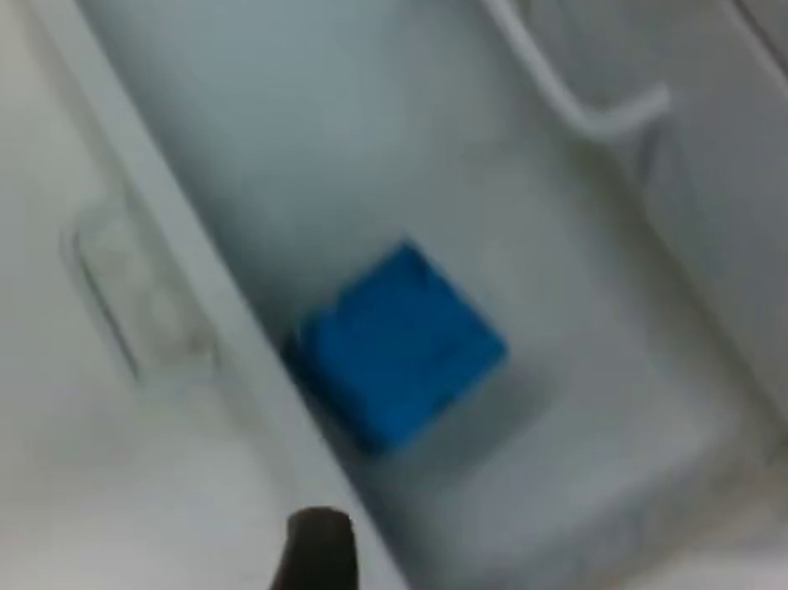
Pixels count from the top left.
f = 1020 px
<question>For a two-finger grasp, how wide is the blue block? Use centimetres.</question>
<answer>5.5 cm</answer>
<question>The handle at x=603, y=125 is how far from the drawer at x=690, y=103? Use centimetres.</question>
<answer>2.2 cm</answer>
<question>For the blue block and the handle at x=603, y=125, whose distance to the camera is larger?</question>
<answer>the blue block</answer>
